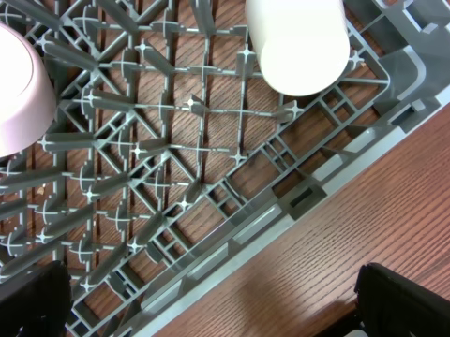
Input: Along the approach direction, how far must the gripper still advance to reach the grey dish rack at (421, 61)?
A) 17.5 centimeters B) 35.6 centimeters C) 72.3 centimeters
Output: A)
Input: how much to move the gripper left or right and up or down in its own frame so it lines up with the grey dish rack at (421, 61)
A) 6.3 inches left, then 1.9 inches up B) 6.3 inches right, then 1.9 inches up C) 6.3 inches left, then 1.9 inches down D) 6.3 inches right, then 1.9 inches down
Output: B)
